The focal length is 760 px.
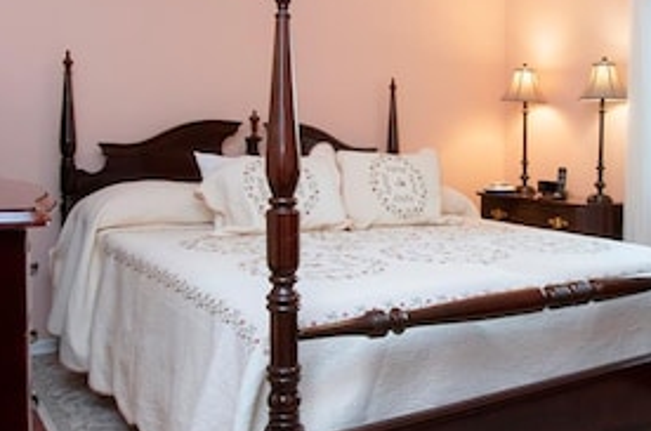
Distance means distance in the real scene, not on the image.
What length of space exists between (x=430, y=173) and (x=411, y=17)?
1.40 meters

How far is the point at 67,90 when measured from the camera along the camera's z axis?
3704 mm

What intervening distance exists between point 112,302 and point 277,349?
4.61 ft

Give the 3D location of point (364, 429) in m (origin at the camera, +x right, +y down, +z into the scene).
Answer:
(0.11, 0.56, 2.03)

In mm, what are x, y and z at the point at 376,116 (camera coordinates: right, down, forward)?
(326, -623, 4710)

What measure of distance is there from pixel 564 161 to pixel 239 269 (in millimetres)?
2967

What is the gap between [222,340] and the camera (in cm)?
213

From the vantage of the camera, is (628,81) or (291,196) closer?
(291,196)

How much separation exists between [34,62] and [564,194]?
10.1 ft

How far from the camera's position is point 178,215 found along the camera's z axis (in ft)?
11.7

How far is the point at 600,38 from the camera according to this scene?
4.45 m

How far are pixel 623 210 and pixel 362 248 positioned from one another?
2.04 metres

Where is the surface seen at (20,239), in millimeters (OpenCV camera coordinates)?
(-315, 22, 830)

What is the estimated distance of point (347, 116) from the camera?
4.59m

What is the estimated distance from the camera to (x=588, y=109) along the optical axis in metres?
4.59

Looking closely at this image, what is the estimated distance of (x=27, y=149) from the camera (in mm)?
3744

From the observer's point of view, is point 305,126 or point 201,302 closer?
point 201,302

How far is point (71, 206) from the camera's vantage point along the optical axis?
375cm

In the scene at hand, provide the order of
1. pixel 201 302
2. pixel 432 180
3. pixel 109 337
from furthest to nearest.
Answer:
pixel 432 180, pixel 109 337, pixel 201 302

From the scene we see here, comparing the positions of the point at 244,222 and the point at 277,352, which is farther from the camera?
the point at 244,222

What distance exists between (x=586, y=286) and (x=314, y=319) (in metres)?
0.88

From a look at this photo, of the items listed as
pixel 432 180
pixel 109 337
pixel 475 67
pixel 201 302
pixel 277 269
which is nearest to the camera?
pixel 277 269

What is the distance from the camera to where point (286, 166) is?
190 centimetres
